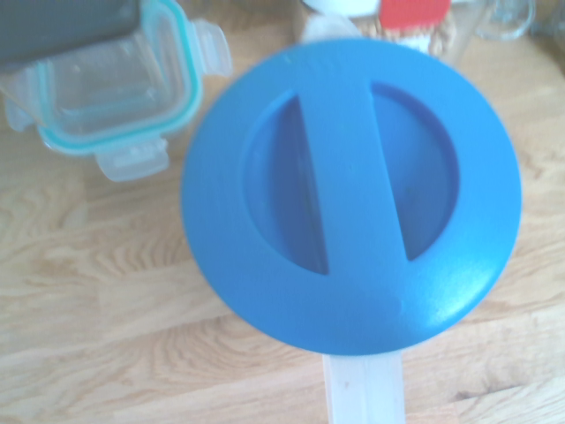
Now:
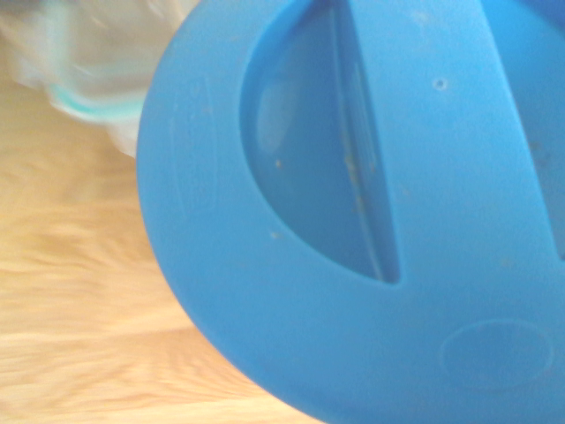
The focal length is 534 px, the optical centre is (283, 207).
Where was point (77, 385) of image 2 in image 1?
[82, 389]
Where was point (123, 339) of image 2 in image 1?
[120, 345]
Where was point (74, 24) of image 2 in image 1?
[56, 72]
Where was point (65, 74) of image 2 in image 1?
[52, 116]
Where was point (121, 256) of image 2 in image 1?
[112, 272]
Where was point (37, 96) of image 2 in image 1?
[25, 138]
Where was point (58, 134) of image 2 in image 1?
[47, 169]
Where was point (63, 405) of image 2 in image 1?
[71, 409]
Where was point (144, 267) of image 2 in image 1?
[134, 279]
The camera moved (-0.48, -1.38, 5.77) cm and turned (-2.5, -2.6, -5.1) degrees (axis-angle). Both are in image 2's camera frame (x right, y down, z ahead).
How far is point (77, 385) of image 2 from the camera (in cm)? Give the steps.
Same point in image 1: (82, 389)
Lens distortion: small
Corrected for the turn = (82, 389) rotated by (2.5, 2.6, 5.1) degrees = (98, 344)
Shift in y = 344 - 385 = -41 px
Pixels from centre = 344 - 207 = 137 px
Depth = (focal length × move down - pixels from centre × move ahead) / shift = (534 × (-1.38) - 137 × 5.77) / (-41) = (-736.92 - 790.49) / (-41) = -1527.41 / (-41) = 37.3 cm
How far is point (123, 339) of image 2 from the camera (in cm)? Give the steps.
Same point in image 1: (120, 345)
Lens distortion: small
Corrected for the turn = (120, 345) rotated by (2.5, 2.6, 5.1) degrees = (137, 305)
Shift in y = 305 - 339 = -34 px
Pixels from centre = 305 - 207 = 98 px
Depth = (focal length × move down - pixels from centre × move ahead) / shift = (534 × (-1.38) - 98 × 5.77) / (-34) = (-736.92 - 565.46) / (-34) = -1302.38 / (-34) = 38.3 cm
